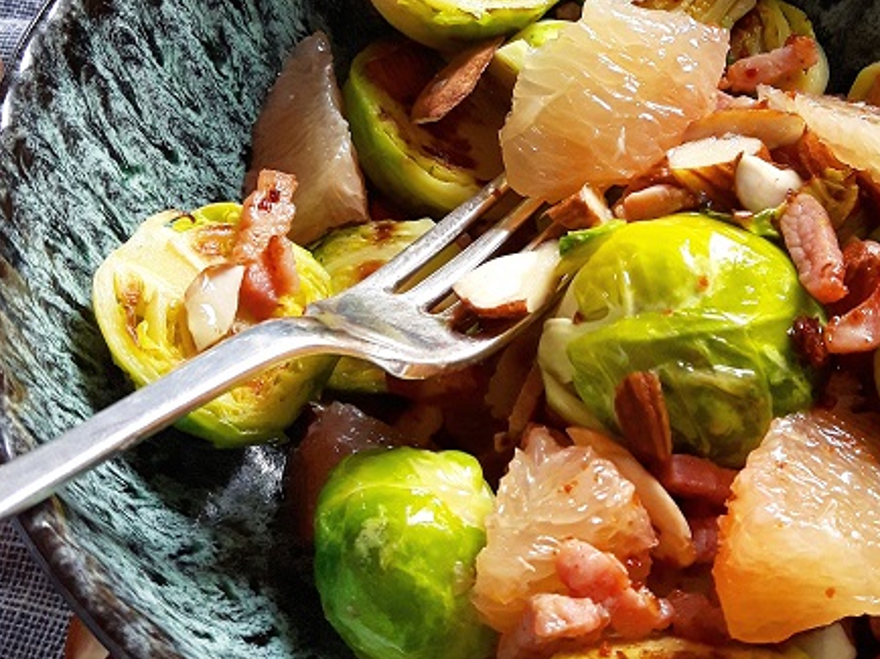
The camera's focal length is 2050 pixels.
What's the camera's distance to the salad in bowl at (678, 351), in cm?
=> 27.5 cm.
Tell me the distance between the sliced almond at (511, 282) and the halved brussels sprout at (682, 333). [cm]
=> 2.9 cm.
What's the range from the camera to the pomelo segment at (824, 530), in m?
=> 0.255 m.
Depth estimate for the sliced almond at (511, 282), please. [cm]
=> 29.0 cm.
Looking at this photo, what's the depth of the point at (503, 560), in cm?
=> 26.1 cm.
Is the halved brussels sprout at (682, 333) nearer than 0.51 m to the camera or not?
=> Yes.
